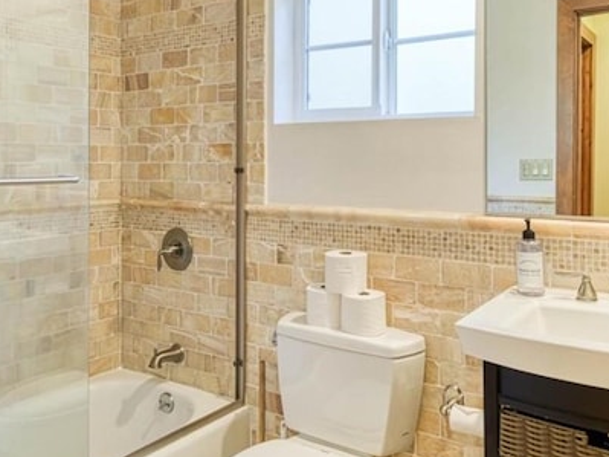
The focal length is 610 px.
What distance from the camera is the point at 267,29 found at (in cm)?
219

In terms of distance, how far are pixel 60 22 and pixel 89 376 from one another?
1376 millimetres

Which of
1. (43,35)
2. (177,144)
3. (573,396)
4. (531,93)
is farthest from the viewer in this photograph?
(177,144)

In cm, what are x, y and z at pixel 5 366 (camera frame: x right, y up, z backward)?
(-104, -48, -207)

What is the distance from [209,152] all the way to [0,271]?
87 cm

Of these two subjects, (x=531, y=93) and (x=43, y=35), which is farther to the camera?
(x=43, y=35)

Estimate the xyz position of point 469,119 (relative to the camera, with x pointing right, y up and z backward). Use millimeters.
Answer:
(484, 323, -1842)

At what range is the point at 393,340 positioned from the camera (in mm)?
1854

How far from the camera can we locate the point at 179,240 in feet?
8.11

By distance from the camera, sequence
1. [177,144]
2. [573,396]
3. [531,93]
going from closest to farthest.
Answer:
[573,396]
[531,93]
[177,144]

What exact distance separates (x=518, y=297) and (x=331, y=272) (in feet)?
1.78

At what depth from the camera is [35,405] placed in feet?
6.87

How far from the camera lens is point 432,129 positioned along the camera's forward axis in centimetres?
190

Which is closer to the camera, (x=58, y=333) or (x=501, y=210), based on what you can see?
(x=501, y=210)

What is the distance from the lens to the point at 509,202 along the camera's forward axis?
1809mm

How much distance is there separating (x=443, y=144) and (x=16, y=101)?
1.44 metres

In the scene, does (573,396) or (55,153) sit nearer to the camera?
(573,396)

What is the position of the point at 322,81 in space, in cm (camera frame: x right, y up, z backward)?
(7, 54, -224)

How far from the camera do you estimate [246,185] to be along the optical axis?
228 centimetres

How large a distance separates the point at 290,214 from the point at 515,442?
1026 mm

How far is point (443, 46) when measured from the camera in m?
2.01

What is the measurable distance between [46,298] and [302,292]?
0.94 m

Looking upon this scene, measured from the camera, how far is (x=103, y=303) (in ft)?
8.48
